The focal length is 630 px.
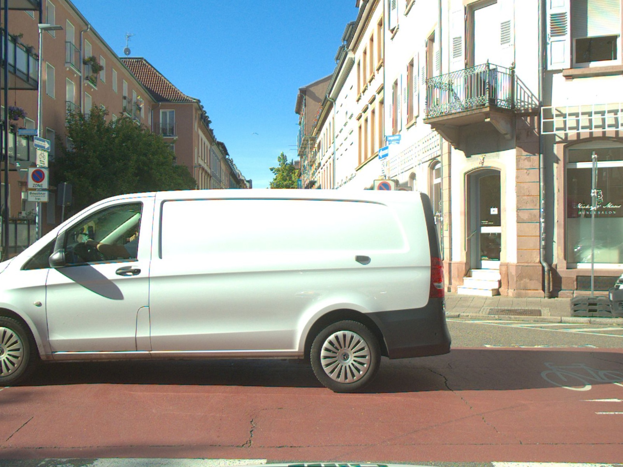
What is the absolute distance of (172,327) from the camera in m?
6.10

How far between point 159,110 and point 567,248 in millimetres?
44610

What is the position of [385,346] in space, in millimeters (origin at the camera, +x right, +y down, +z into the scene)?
(694, 1008, 5901)

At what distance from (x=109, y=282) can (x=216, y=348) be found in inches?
47.8

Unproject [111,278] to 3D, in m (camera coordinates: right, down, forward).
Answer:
(-1.94, 0.42, 6.10)

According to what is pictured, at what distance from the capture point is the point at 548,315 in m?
12.1

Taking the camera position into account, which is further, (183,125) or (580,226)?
(183,125)

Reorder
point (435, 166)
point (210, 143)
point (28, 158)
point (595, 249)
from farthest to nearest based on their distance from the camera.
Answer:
1. point (210, 143)
2. point (28, 158)
3. point (435, 166)
4. point (595, 249)

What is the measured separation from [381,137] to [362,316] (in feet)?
73.7

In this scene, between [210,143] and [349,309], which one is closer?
[349,309]

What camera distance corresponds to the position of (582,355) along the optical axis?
7.62m

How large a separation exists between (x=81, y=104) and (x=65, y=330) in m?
29.8

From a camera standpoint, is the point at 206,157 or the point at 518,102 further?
the point at 206,157

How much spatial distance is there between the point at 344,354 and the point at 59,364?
2.77m

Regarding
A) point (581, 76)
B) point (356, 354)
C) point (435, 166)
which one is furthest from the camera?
point (435, 166)

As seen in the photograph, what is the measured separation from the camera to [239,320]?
6.03 m

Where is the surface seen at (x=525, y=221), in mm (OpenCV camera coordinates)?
(5049, -276, 14900)

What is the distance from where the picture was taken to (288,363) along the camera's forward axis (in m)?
5.99

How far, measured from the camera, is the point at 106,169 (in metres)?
27.7

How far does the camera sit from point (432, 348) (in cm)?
584

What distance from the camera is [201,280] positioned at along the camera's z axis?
602cm

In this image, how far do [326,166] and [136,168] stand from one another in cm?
2798

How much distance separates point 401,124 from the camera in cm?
2291
